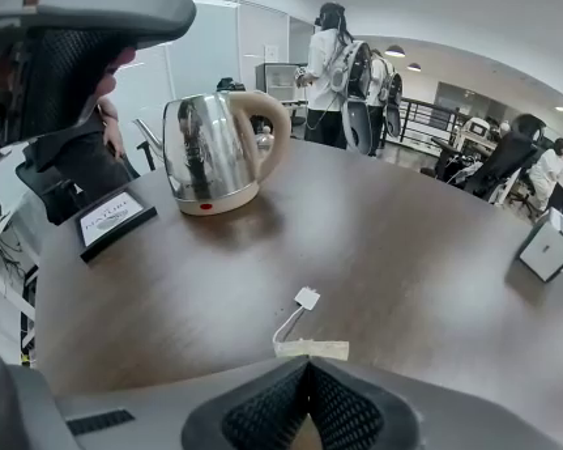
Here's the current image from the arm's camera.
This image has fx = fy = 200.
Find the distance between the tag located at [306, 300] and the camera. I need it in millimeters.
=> 186 mm
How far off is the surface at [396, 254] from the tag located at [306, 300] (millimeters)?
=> 138 mm
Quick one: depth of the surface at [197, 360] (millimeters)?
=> 143 mm
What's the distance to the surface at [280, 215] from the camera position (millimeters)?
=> 315 mm
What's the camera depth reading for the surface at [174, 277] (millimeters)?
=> 224 mm
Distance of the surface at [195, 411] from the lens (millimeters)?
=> 42 mm
